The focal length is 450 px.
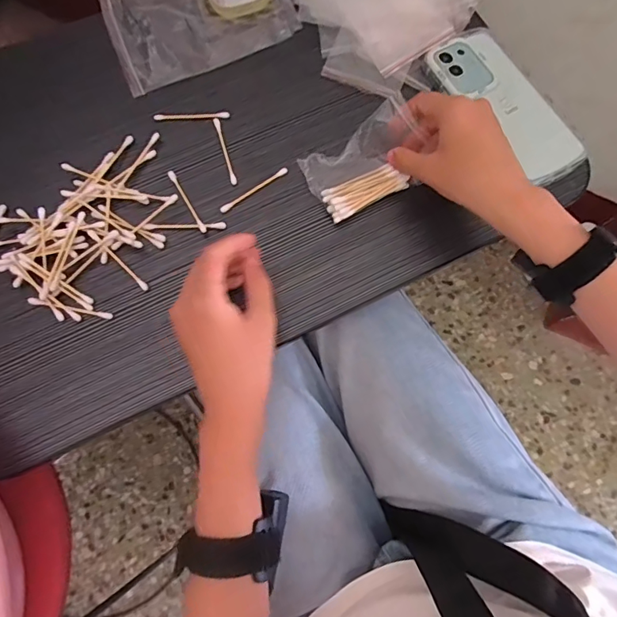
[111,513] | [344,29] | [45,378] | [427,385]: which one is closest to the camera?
[45,378]

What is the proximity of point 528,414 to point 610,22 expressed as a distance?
617mm

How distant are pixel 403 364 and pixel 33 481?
33.4 centimetres

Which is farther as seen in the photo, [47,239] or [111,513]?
[111,513]

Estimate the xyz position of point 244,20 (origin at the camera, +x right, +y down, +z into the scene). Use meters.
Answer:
(-0.063, -0.284, 0.439)

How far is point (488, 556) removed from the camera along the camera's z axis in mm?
331

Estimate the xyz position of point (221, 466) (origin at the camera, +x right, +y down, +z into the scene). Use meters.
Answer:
(-0.055, 0.100, 0.281)

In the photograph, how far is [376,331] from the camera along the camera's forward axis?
395mm

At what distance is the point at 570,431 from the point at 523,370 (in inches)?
5.32

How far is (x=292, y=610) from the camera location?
0.345 meters

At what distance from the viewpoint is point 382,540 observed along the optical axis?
1.388ft

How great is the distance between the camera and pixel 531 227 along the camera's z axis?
0.310 meters

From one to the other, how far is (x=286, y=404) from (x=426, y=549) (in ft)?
0.513

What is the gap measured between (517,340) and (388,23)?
2.142ft

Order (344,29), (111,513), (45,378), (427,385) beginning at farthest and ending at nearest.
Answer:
(111,513), (344,29), (427,385), (45,378)

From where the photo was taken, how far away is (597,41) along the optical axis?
55.9 cm

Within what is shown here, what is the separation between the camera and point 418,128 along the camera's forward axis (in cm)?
37.1

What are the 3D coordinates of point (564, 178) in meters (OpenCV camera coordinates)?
(0.236, -0.120, 0.412)

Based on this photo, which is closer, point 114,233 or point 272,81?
point 114,233

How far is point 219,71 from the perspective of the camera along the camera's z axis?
1.415 feet

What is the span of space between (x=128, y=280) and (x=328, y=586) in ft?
0.981

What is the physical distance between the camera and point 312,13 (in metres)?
0.435
